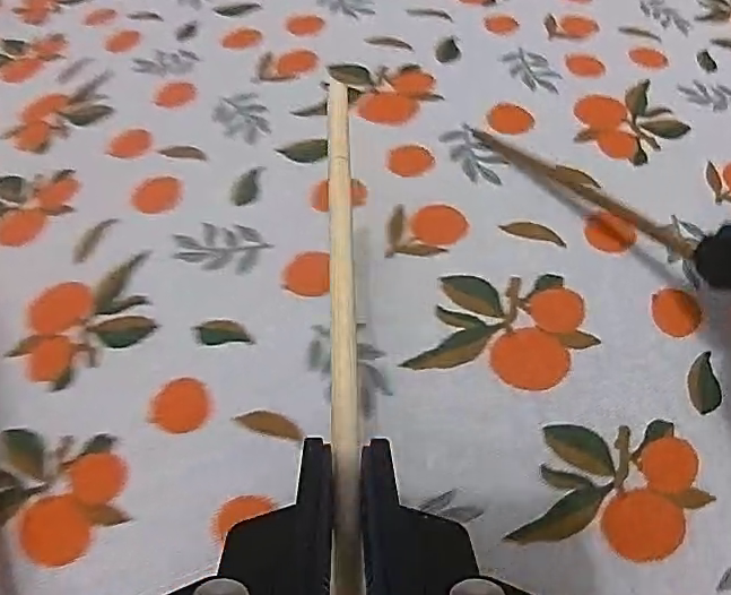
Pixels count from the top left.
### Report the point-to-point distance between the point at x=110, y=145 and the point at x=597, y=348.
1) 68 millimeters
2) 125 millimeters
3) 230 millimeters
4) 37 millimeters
3)

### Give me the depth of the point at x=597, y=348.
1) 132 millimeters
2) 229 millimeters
2)

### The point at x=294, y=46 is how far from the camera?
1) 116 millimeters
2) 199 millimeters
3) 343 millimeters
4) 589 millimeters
3)

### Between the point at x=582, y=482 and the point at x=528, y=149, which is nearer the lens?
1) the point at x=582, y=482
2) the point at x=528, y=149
1)

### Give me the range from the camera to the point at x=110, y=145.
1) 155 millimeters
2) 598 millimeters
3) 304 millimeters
3)

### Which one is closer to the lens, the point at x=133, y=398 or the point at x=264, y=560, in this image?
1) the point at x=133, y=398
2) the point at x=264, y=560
2)

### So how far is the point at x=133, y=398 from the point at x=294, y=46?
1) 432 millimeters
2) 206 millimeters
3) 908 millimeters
2)

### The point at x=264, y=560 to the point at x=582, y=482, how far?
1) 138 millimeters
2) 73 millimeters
1)

